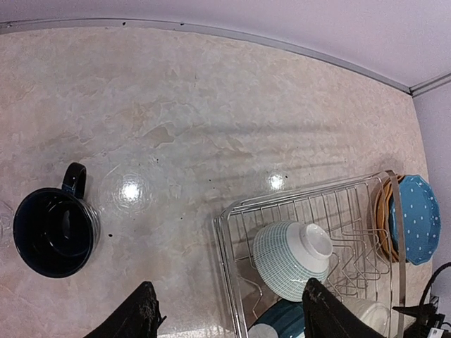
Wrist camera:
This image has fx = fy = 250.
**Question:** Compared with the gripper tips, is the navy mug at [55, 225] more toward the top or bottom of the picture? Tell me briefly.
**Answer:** The navy mug at [55, 225] is closer to the top edge than the gripper tips.

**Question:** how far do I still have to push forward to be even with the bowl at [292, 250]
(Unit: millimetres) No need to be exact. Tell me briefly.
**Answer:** 129 mm in the pointing direction.

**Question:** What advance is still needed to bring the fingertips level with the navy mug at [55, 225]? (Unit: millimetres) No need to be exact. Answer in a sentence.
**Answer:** The navy mug at [55, 225] is 141 mm ahead.

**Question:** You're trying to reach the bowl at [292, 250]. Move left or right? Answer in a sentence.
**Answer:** For the bowl at [292, 250], it's right.

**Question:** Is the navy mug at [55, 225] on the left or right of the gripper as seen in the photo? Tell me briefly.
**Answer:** Easy: left.

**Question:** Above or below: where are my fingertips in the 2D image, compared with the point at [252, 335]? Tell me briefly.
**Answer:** The fingertips appear above the point at [252, 335] in the 2D image.

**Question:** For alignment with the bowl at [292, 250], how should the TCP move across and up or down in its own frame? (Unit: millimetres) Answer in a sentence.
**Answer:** Move 71 mm right and 105 mm down.

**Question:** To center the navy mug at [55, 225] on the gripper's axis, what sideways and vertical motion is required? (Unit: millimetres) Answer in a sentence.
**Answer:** Move 218 mm left and 92 mm down.

